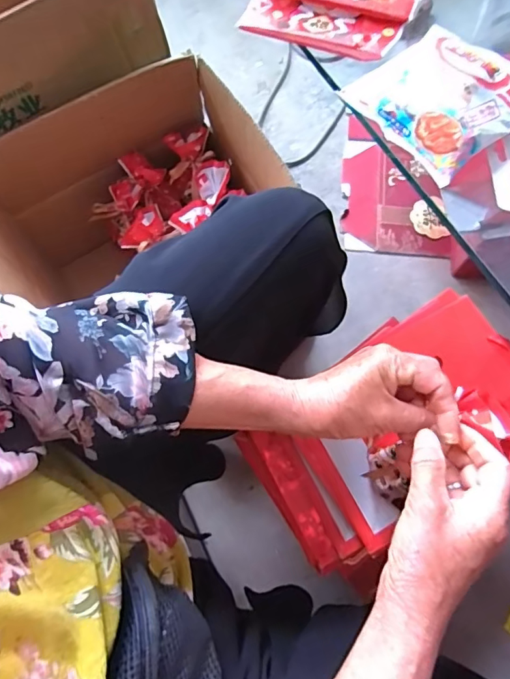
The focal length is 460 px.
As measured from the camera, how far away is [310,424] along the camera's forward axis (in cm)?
33.0

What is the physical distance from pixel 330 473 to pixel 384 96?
1.335 feet

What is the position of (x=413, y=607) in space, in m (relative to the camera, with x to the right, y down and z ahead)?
(0.094, 0.159, 0.284)

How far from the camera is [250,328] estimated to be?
14.34 inches

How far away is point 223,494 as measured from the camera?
759 mm

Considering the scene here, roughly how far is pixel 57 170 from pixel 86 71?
6.00 inches

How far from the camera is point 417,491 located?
31.7cm

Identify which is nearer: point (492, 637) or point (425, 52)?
point (425, 52)

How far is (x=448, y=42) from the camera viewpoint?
0.353 m

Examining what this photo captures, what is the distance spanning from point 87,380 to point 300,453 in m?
0.346

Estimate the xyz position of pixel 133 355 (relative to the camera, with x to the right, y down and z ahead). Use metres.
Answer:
(-0.081, 0.010, 0.305)

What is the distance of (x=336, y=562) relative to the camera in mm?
525

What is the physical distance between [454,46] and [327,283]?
0.215 meters

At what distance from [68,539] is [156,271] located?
195 mm

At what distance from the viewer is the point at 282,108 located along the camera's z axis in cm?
96.9

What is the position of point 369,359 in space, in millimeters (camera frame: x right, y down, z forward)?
(86, 14, 344)

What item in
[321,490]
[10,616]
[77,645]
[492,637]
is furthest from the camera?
[492,637]

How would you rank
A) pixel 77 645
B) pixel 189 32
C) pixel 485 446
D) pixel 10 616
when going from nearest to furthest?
pixel 10 616 → pixel 77 645 → pixel 485 446 → pixel 189 32

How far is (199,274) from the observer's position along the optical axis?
1.137 ft

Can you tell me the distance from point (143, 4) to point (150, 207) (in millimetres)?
282

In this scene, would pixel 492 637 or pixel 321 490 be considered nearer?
pixel 321 490

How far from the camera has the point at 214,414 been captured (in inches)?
12.94

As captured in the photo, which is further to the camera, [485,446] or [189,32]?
[189,32]
